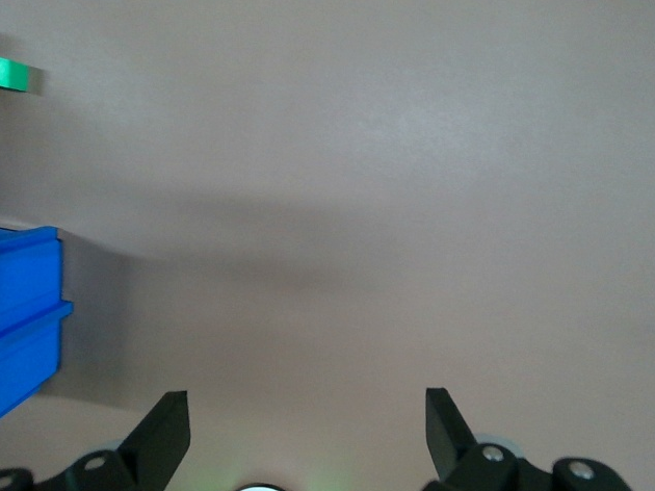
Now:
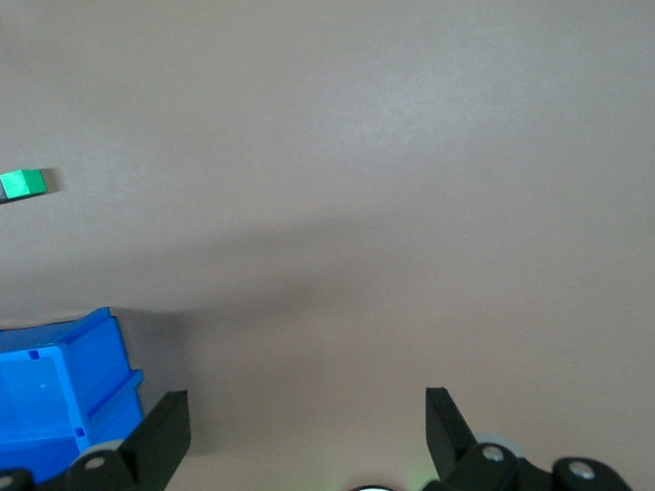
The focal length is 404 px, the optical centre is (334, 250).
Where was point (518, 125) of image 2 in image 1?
[526, 180]
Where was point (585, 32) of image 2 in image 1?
[617, 113]
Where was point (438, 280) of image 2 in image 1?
[400, 305]
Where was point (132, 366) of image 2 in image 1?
[64, 296]
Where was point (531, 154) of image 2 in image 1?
[529, 213]
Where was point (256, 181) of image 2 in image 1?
[251, 149]
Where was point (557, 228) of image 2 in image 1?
[529, 291]
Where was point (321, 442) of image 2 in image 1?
[235, 428]
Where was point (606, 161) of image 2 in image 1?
[595, 243]
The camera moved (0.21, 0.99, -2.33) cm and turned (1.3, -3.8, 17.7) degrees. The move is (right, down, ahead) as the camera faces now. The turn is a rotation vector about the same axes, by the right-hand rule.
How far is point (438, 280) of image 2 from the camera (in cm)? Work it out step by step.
Same point in image 1: (400, 305)
Lens distortion: small
Without the rotation = (400, 305) rotated by (-1.3, 3.8, -17.7) degrees = (443, 288)
Shift in y = 288 - 280 = 8 px, too small to triangulate
Estimated depth ≈ 60.8 cm
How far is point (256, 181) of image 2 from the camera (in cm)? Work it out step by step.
Same point in image 1: (251, 149)
Lens distortion: small
Without the rotation = (251, 149) rotated by (-1.3, 3.8, -17.7) degrees = (254, 185)
Shift in y = 185 - 181 = 4 px, too small to triangulate
Estimated depth ≈ 59.3 cm
